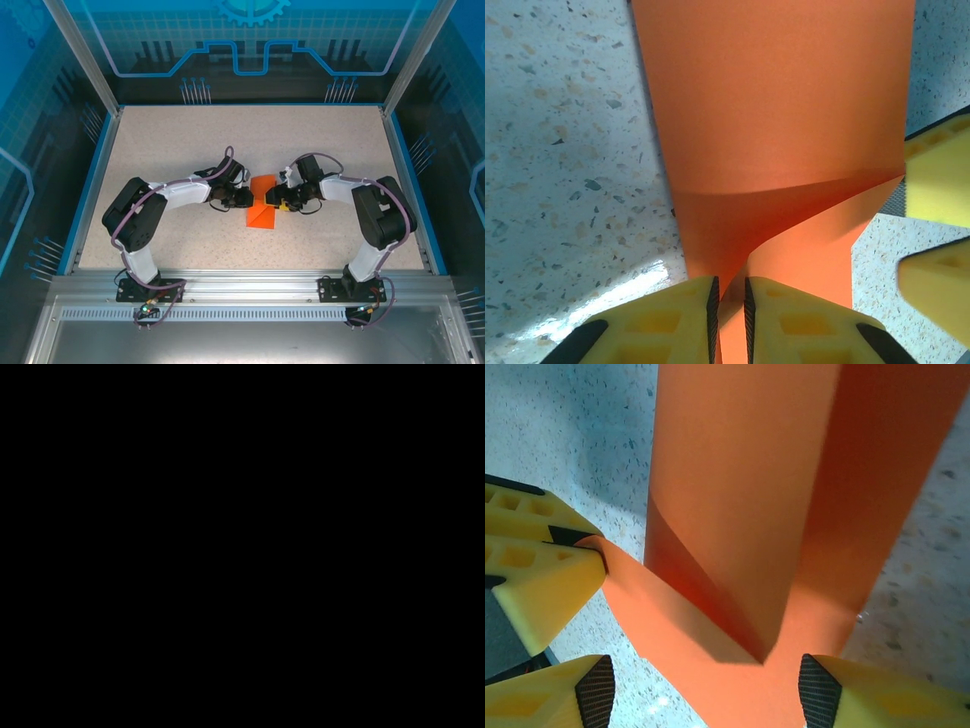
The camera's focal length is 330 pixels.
- pre-approach end effector alignment for the paper at x=742, y=469: 0.4 inches to the right / 1.9 inches up
- fingertip advance needed to reach the paper at x=742, y=469: 1.4 inches
